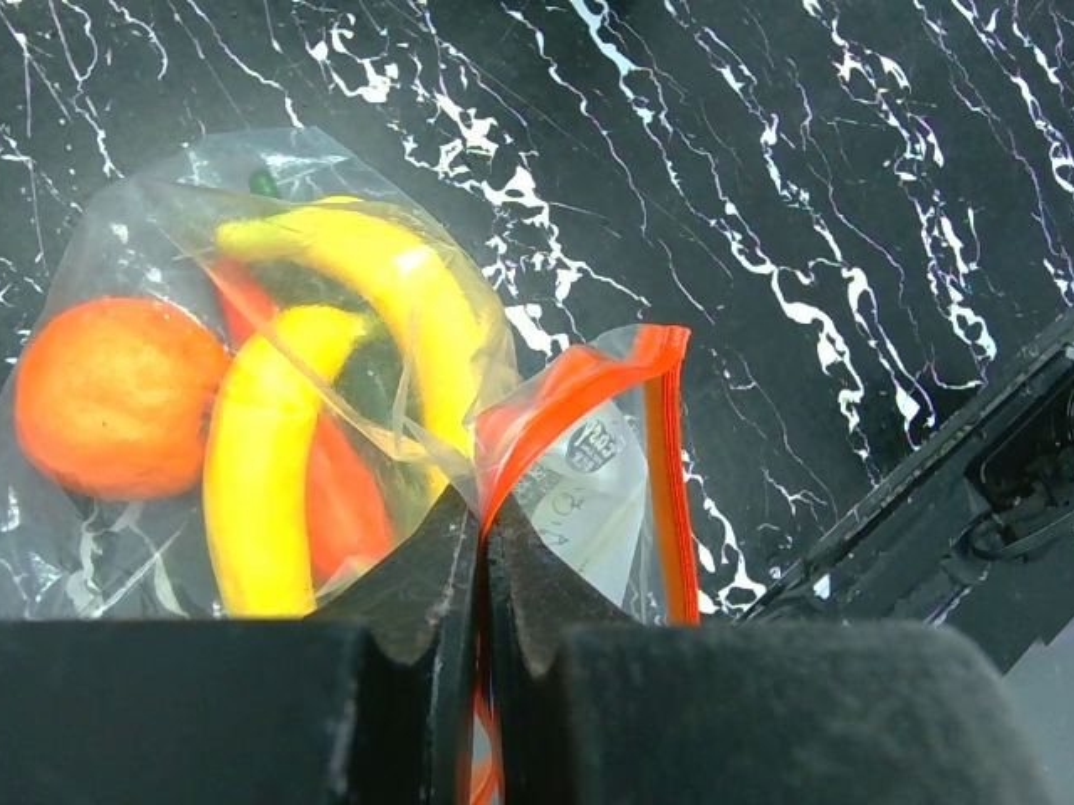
The estimated width of the orange fruit is 6.1 centimeters.
The distance between the lens and the orange fruit is 24.1 centimeters.
The scene depth at the bagged banana near (225, 445) is 25.4 centimeters.
